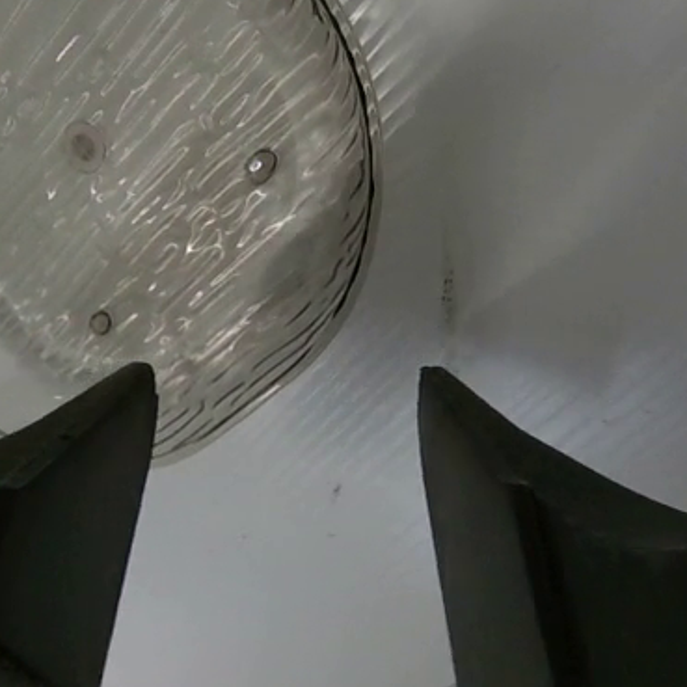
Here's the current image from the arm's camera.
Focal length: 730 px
**Tell me if the ribbed greyish plate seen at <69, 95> is further right than the fingers. Yes or no?**
no

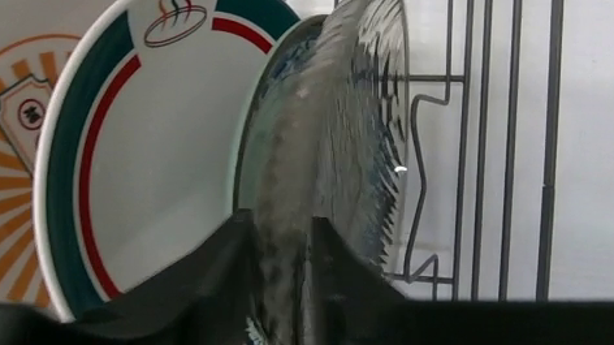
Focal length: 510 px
**Tell me if the ribbed greyish plate seen at <336, 103> is further right than the fingers. Yes or no?**
yes

